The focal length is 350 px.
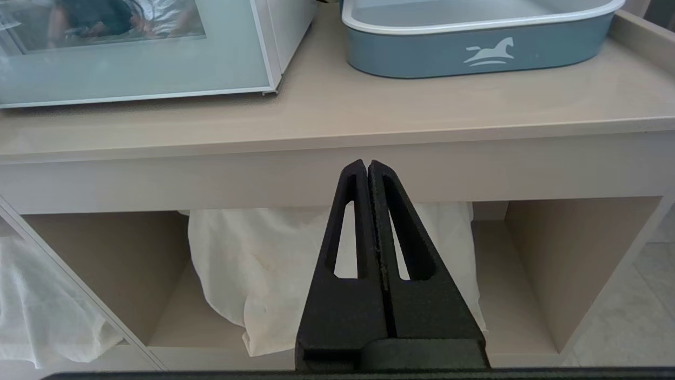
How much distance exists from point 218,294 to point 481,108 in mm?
589

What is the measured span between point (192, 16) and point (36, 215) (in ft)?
1.25

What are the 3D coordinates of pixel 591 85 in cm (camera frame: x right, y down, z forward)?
(27.2, -11.2, 37.5)

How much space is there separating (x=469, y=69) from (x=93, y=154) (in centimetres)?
43.7

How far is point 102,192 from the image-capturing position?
42.9 centimetres

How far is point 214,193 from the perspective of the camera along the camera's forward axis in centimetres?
41.8

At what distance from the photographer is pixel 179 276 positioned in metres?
0.85

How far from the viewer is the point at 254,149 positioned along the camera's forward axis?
1.192ft

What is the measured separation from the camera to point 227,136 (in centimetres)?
37.0

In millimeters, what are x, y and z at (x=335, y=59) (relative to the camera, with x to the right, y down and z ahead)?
(-4, -189, 507)

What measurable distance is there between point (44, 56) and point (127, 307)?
47.5 cm

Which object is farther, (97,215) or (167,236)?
(167,236)

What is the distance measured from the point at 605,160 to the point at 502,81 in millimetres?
135

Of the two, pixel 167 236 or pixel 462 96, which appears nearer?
pixel 462 96

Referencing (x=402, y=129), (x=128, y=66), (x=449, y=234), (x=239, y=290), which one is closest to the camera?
(x=402, y=129)

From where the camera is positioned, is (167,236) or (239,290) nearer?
(239,290)

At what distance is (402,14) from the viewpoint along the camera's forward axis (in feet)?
1.97

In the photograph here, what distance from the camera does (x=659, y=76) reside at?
376mm

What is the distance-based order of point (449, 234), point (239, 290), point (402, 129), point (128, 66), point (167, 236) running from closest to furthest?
point (402, 129) < point (128, 66) < point (449, 234) < point (239, 290) < point (167, 236)

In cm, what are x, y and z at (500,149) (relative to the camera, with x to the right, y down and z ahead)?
(16.2, -4.1, 35.1)

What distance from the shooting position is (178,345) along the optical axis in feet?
2.38

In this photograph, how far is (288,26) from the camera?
0.46 metres

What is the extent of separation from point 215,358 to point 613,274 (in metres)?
0.73
